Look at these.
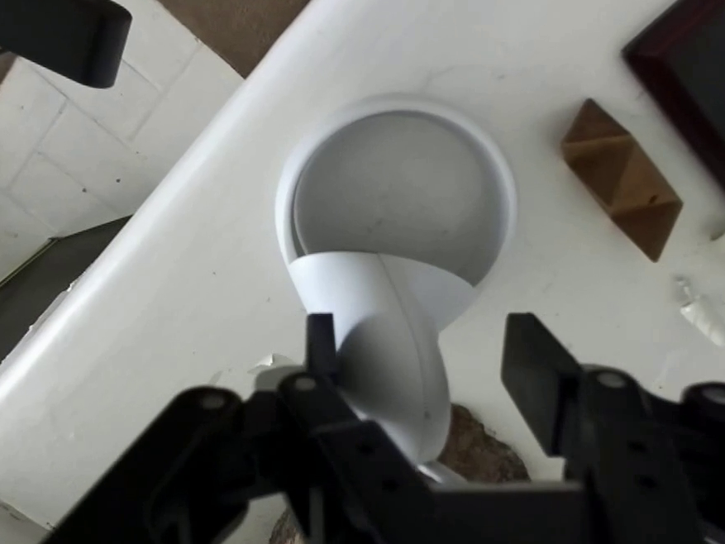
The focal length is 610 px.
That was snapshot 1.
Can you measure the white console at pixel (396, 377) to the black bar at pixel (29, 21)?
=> That's roughly 20.9cm.
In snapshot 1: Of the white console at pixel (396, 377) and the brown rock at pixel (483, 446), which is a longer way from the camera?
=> Probably the brown rock.
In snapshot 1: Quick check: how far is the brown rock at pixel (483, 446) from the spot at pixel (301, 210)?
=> ~14.5cm
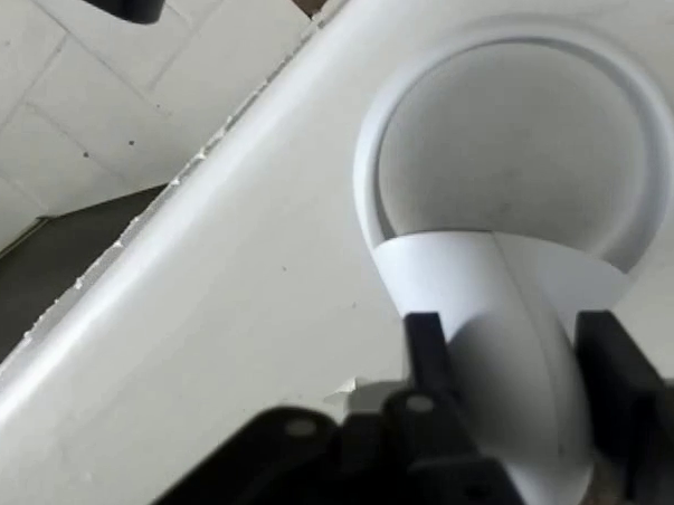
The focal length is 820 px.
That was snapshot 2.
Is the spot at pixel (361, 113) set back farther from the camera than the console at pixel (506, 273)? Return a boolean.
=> true
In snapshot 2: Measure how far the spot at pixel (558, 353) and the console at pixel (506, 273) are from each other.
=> The distance is about 2.7cm.
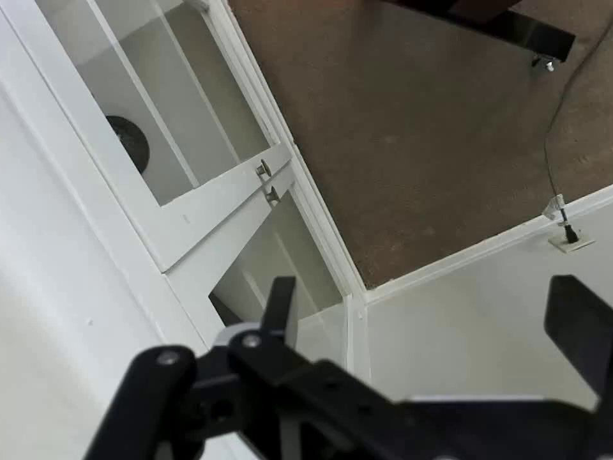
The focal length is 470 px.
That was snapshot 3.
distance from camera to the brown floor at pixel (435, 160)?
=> Somewhere near 139.4cm.
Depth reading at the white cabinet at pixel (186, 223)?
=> The white cabinet at pixel (186, 223) sits about 53.1cm away.
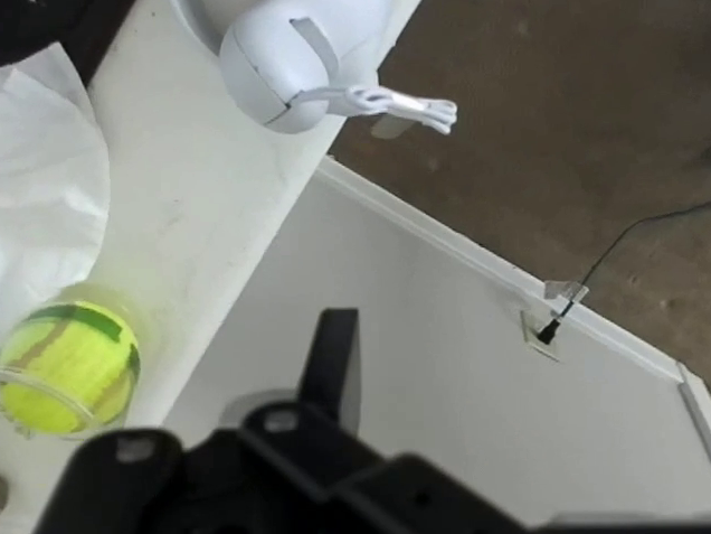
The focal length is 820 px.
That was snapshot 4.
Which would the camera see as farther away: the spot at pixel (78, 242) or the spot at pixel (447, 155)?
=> The spot at pixel (447, 155) lies farther out.
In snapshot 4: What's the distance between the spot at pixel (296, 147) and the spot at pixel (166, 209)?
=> Looks like 7.3cm.
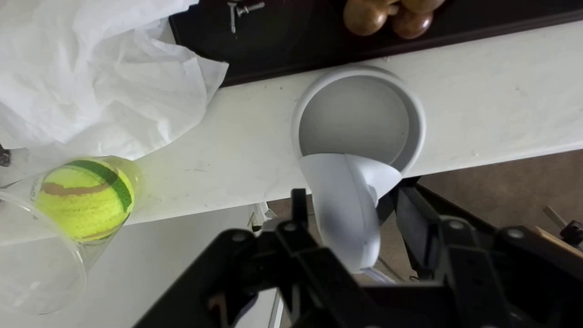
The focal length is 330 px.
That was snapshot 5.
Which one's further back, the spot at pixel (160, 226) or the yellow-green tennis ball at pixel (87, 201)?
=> The spot at pixel (160, 226) is more distant.
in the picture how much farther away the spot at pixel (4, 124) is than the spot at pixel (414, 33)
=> The spot at pixel (4, 124) is 5.1cm farther back.
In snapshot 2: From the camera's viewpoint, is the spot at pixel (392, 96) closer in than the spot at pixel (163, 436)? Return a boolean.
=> true
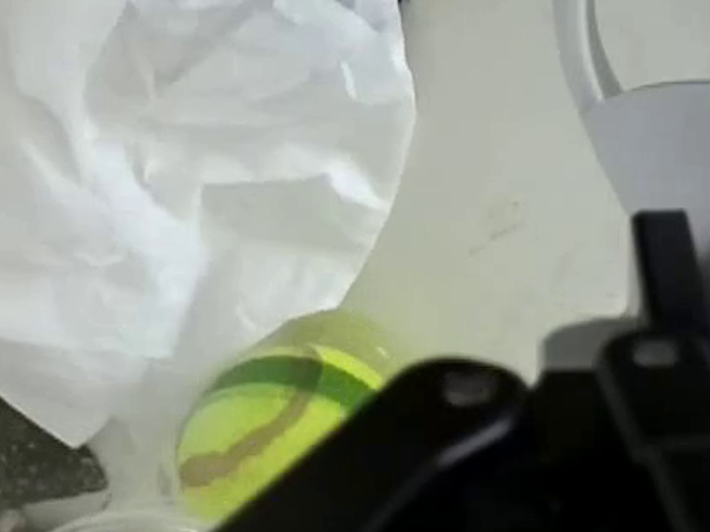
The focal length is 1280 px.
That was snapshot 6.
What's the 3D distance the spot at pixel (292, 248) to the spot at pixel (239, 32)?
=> About 8.0cm.
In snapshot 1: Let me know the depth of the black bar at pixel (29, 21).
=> Approximately 23.9cm.
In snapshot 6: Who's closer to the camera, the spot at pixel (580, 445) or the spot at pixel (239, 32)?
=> That's the spot at pixel (580, 445).
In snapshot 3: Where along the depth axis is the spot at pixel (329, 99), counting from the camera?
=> 141.7cm.
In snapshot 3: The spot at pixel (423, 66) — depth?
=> Roughly 131.1cm.
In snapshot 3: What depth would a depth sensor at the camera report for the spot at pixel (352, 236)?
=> Estimated at 154.1cm.
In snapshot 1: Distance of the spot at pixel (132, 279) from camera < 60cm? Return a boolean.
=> true
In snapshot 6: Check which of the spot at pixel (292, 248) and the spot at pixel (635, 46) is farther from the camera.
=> The spot at pixel (292, 248) is the more distant one.
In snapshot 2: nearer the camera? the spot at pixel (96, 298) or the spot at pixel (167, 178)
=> The spot at pixel (96, 298) sits closer.
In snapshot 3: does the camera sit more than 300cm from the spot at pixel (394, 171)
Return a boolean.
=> false
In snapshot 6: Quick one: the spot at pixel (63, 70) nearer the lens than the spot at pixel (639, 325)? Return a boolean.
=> false
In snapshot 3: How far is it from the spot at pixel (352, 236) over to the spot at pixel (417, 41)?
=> roughly 62.0cm
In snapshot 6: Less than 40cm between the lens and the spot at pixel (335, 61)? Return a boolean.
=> true
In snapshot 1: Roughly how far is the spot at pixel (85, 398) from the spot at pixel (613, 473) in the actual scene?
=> That's roughly 26.3cm.
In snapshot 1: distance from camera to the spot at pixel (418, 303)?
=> It's 19.5cm away.
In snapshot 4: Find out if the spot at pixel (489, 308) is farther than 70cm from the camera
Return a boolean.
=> true
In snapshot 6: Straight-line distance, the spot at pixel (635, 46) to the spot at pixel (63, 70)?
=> 13.5cm or so.
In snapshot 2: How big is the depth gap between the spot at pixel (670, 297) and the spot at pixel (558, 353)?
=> 10.3cm, approximately.
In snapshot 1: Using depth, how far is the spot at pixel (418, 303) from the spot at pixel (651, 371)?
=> The distance is about 15.6cm.
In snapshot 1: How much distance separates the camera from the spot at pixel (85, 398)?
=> About 28.9cm from the camera.
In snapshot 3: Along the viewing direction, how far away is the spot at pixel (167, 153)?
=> About 71.2cm.
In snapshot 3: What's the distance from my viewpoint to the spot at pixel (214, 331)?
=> Maybe 48.6cm.
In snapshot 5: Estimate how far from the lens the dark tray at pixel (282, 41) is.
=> 21.7cm, roughly.
